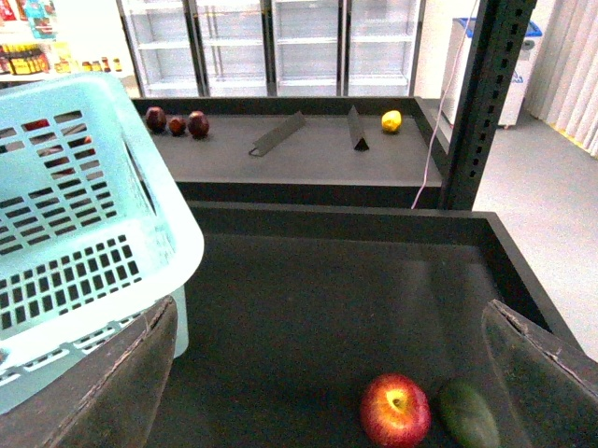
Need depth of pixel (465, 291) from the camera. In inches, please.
26.1
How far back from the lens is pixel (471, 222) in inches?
29.0
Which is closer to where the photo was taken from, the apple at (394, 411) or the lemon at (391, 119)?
apple
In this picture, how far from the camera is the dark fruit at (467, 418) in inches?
16.8
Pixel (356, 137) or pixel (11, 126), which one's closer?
pixel (11, 126)
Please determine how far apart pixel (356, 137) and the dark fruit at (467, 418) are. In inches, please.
36.6
